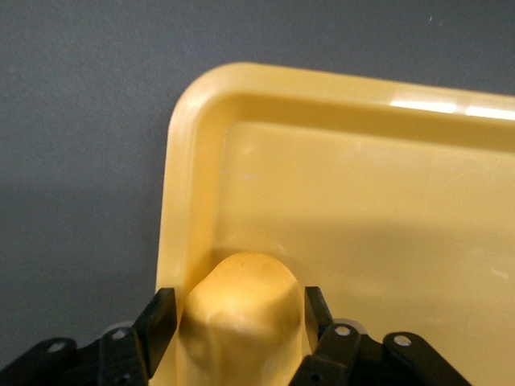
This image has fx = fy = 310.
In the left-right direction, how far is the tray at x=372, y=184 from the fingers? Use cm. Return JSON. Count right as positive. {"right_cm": 7.7}
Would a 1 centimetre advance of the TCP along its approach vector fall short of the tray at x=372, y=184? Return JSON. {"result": true}
